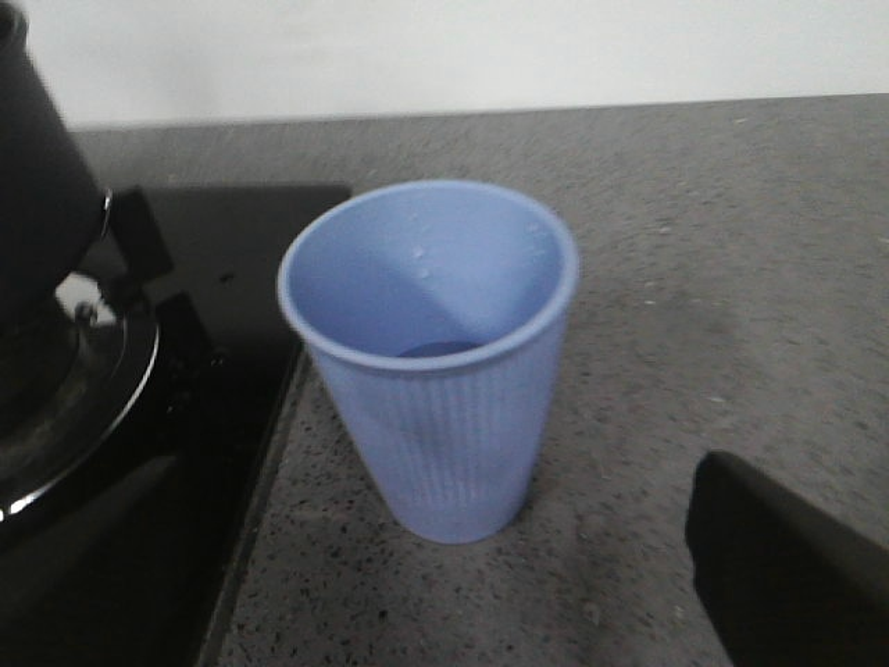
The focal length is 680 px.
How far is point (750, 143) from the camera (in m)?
0.430
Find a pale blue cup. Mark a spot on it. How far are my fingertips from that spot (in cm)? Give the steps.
Where the fingertips would meet: pixel (453, 503), depth ≈ 11.7 cm
Pale blue cup: pixel (424, 292), depth ≈ 24.1 cm
Forward = object depth − fingertip depth = 24.1 − 11.7 = 12.4 cm
Right of the fingertips ≈ -1.0 cm
Down from the fingertips ≈ -4.1 cm
Straight-line distance = √(forward² + right² + down²) = √(12.4² + (-1.0)² + (-4.1)²) = 13.1 cm
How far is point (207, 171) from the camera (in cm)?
44.8
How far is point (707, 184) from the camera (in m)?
0.400
